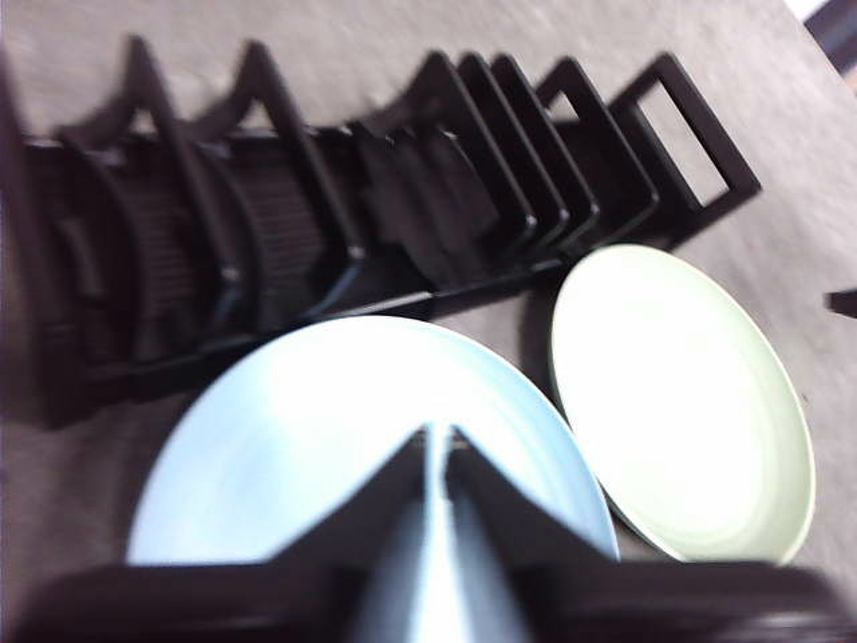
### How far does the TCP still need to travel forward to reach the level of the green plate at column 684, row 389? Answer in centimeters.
24.0 cm.

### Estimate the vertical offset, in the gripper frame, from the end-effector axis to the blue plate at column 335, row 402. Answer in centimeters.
6.0 cm down.

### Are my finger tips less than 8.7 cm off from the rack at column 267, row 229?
No.

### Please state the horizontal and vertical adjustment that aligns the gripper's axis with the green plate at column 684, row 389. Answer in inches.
6.3 in right, 4.2 in down.

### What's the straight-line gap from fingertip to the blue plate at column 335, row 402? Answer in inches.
6.0 in.

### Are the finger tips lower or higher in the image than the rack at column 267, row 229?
Lower.

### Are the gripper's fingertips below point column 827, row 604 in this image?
No.

